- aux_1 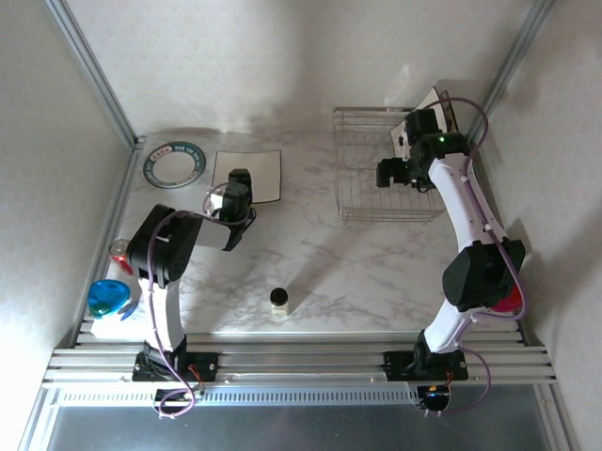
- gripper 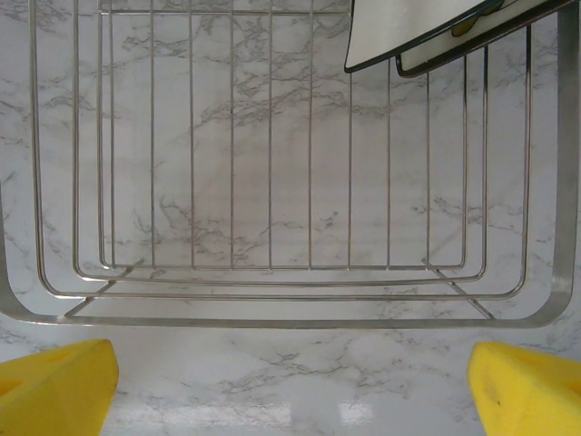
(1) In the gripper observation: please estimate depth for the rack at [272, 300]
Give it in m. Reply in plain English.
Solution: It's 0.286 m away.
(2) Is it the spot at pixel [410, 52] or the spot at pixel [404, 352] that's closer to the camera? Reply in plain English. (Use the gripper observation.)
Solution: That's the spot at pixel [410, 52].
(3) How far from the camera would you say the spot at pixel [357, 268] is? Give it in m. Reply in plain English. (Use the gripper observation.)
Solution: Maybe 0.297 m.
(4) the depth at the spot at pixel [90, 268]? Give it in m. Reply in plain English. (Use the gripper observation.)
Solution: 0.300 m.
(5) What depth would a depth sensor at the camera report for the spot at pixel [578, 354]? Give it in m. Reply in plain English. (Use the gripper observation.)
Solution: Depth: 0.299 m.
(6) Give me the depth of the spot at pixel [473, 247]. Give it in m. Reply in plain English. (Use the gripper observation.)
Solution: Roughly 0.297 m.
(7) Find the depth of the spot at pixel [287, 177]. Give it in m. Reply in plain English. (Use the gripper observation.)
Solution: Depth: 0.297 m.
